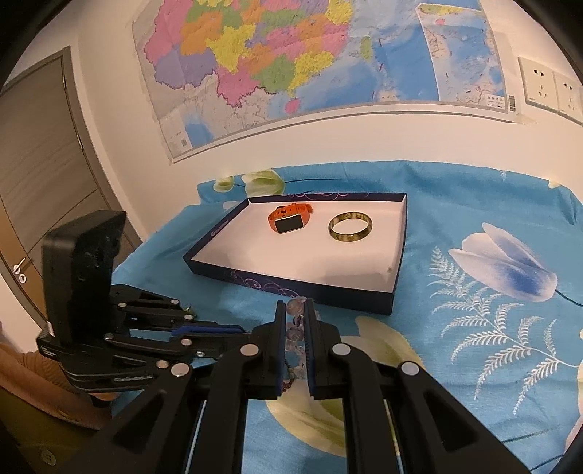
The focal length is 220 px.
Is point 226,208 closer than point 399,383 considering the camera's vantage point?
No

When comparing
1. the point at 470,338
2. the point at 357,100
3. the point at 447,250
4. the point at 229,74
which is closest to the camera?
the point at 470,338

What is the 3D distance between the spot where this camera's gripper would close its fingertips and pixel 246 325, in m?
0.117

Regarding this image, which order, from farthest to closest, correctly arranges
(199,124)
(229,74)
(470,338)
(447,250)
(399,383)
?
(199,124) → (229,74) → (447,250) → (470,338) → (399,383)

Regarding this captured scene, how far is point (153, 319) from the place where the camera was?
0.155 metres

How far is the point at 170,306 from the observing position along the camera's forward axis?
0.579ft

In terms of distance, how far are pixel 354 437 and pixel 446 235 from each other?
0.273 meters

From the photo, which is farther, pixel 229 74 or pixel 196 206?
pixel 196 206

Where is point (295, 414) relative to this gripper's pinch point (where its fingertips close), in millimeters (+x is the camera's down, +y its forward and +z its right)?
(90, 12, 1)

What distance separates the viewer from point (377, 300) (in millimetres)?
180

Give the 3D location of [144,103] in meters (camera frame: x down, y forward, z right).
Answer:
(-0.522, 0.523, -0.523)

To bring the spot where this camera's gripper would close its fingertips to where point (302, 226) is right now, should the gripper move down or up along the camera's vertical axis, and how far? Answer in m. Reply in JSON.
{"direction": "up", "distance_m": 0.076}

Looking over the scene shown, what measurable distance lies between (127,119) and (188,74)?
1.569 ft

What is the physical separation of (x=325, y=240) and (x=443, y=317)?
18.3cm

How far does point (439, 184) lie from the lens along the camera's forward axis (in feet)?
1.034

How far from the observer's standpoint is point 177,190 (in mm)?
746

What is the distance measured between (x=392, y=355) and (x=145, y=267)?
0.461 m

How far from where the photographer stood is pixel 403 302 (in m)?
0.193

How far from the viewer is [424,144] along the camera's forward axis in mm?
308

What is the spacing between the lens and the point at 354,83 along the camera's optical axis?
0.295 metres

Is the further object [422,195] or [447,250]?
[422,195]

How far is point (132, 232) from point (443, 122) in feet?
5.110

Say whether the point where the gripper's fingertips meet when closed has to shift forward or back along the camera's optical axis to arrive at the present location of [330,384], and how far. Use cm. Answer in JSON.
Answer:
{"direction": "back", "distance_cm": 6.3}

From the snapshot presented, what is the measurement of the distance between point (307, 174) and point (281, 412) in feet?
1.370

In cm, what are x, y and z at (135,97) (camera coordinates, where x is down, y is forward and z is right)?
(-57.2, 52.0, -58.5)

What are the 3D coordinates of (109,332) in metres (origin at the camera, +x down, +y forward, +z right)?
(0.059, 0.114, -0.134)

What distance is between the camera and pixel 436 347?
0.478 ft
